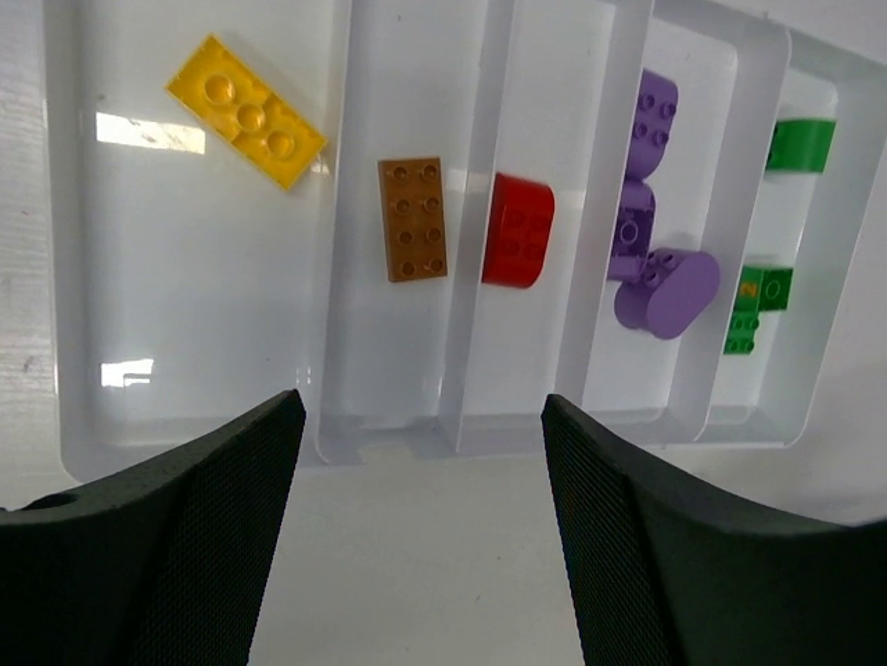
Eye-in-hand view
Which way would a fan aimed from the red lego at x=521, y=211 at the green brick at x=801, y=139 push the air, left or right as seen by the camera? right
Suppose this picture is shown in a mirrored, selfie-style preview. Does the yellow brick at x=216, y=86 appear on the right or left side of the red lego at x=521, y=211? right
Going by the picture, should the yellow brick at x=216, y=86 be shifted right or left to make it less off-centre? right
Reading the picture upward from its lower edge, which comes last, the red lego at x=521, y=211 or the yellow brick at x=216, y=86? the yellow brick
